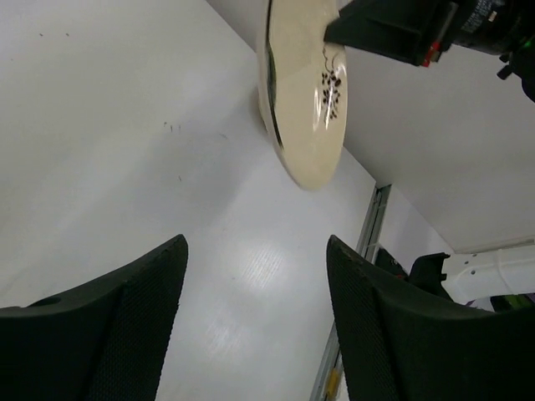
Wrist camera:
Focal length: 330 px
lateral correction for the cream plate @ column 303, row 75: right
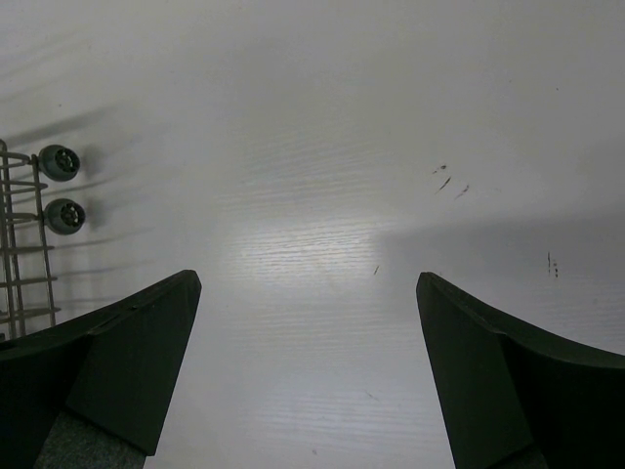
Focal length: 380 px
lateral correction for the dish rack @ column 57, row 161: left
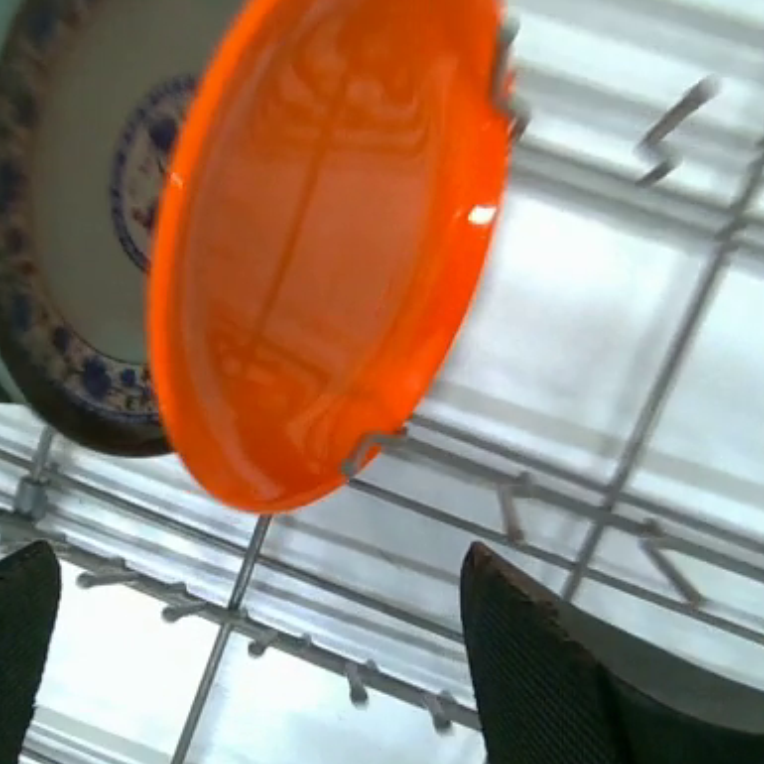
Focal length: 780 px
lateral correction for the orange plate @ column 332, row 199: right
